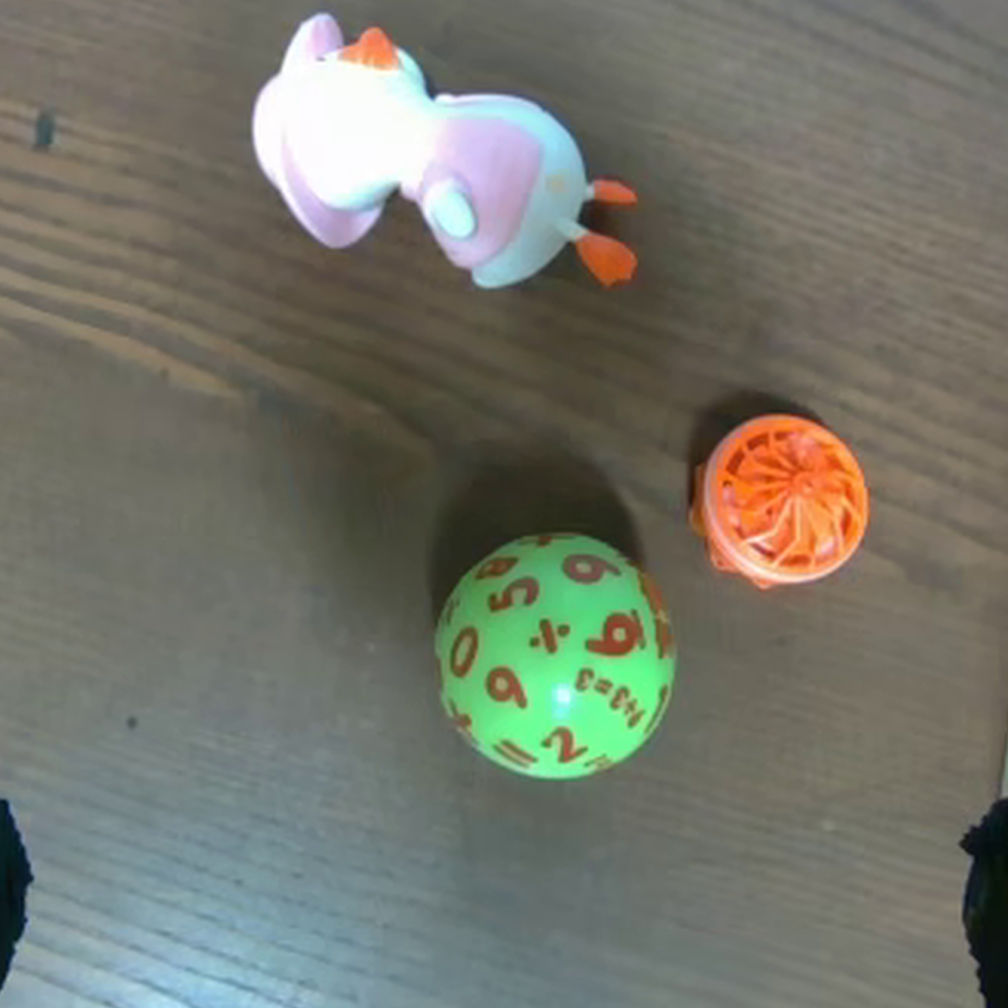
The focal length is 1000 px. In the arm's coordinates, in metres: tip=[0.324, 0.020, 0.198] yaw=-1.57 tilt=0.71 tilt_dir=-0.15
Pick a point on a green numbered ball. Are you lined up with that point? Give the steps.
Green numbered ball: at (556, 648)
Where the gripper would land if lowered straight down: (386, 782)
Offset right in the image ≈ 0.038 m
Offset up in the image ≈ 0.034 m
Image right, in the arm's axes = (cos(yaw), sin(yaw)) = (cos(-1.57), sin(-1.57)) = (0.001, -1.000)
Image up, in the arm's axes = (-sin(yaw), cos(yaw)) = (1.000, 0.001)
Move = offset right * image right + offset up * image up = 0.038 * (0.001, -1.000) + 0.034 * (1.000, 0.001) = (0.034, -0.038) m
New position = tip + move = (0.324, 0.020) + (0.034, -0.038) = (0.358, -0.018) m
Length of the move = sqrt(0.034^2 + (-0.038)^2) = 0.051 m
Lined up (within 0.02 m)? 0.051 >= 0.02, so no
